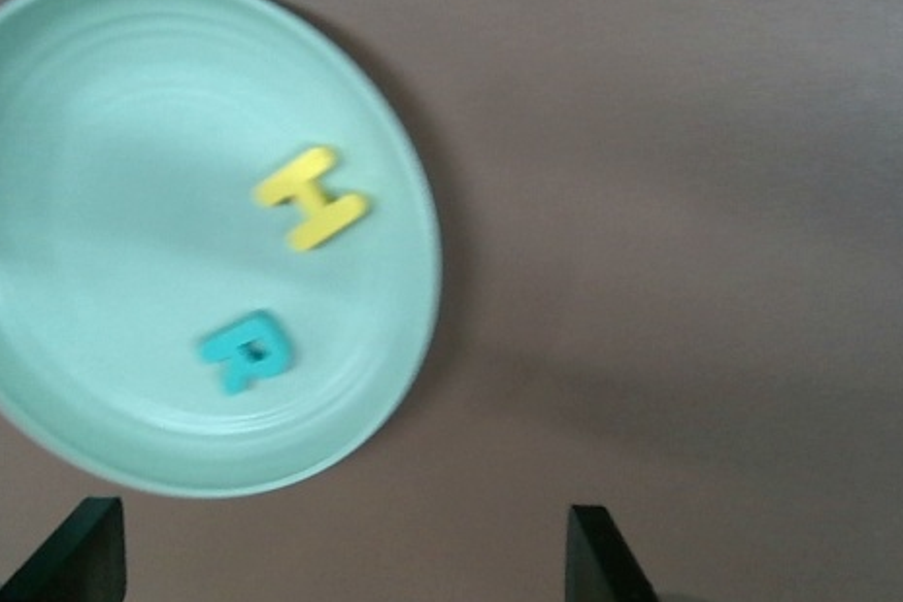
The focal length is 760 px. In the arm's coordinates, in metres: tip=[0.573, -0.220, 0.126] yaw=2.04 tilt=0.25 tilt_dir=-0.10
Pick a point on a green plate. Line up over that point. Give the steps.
Green plate: pixel (98, 253)
Spot straight below the gripper: (407, 340)
Offset right in the image: about -0.126 m
Offset up in the image: about 0.024 m
Image right, in the arm's axes = (cos(yaw), sin(yaw)) = (cos(2.04), sin(2.04)) = (-0.452, 0.892)
Image up, in the arm's axes = (-sin(yaw), cos(yaw)) = (-0.892, -0.452)
Move = offset right * image right + offset up * image up = -0.126 * (-0.452, 0.892) + 0.024 * (-0.892, -0.452) = (0.036, -0.123) m
New position = tip + move = (0.573, -0.220) + (0.036, -0.123) = (0.609, -0.343) m
Length of the move = sqrt(0.036^2 + (-0.123)^2) = 0.128 m
Lined up already (within 0.02 m)? 0.128 >= 0.02, so no
